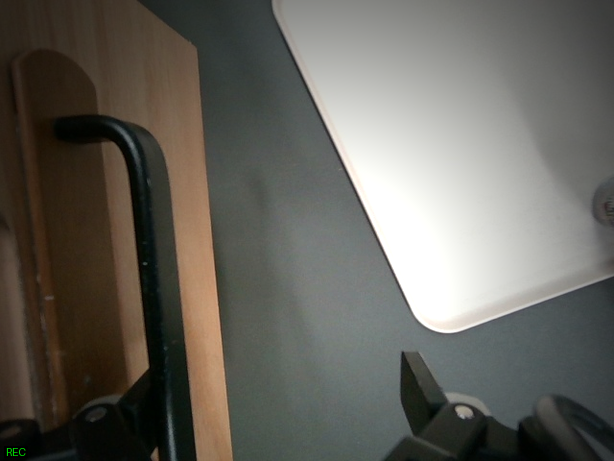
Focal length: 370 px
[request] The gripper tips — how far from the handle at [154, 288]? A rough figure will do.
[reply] around 7 cm
